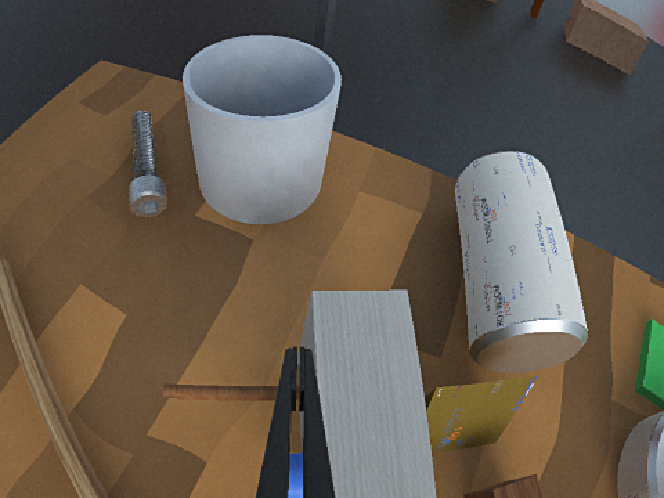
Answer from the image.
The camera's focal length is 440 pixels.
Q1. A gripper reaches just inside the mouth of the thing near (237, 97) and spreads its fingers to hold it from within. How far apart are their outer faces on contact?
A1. Roughly 8.2 centimeters

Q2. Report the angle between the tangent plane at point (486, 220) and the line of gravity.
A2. Roughly 33 degrees

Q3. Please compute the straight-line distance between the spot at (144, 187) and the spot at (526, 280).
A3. Roughly 22.2 centimeters

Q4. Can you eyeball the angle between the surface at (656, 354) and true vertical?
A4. Roughly 89 degrees

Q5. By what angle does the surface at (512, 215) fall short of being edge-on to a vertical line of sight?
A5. Roughly 60 degrees

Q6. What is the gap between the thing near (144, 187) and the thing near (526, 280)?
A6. Roughly 18.3 centimeters

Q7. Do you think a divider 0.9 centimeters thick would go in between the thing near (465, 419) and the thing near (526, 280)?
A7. Yes

